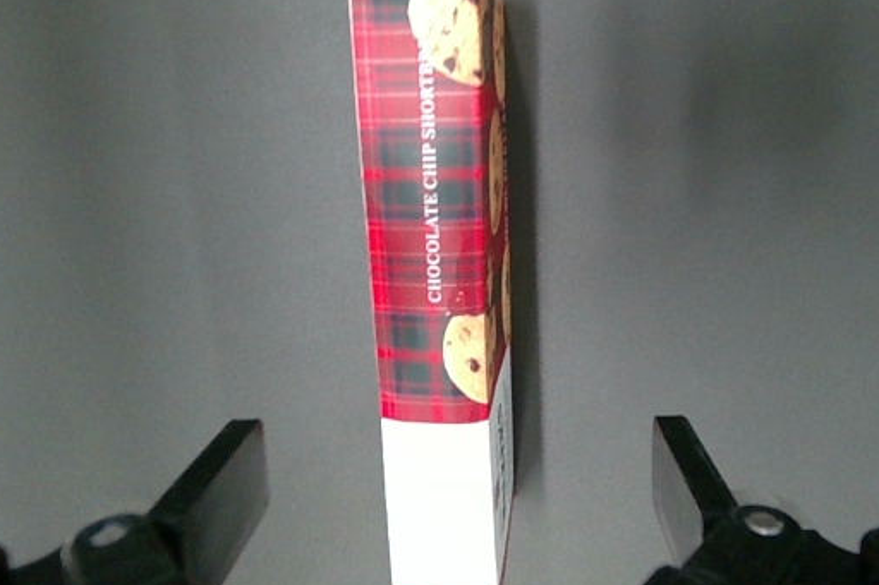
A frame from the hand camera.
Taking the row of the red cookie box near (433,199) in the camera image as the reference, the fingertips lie below it.
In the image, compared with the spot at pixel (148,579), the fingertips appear higher.
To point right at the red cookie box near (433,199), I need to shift 1.0 cm to the left and 4.5 cm up.
